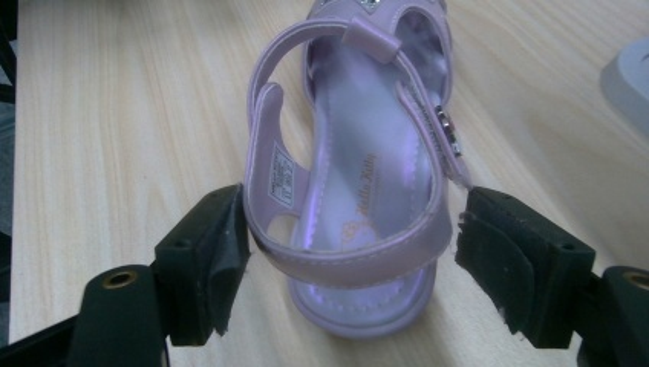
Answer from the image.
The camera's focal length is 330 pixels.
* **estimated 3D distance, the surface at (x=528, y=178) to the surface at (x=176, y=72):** 190 millimetres
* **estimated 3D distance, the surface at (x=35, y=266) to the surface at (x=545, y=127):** 239 millimetres
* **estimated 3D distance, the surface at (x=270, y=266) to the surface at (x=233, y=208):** 60 millimetres
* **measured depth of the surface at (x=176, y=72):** 191 millimetres
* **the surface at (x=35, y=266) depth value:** 146 millimetres
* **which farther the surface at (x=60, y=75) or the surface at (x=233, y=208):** the surface at (x=60, y=75)
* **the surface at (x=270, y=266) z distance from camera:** 136 millimetres
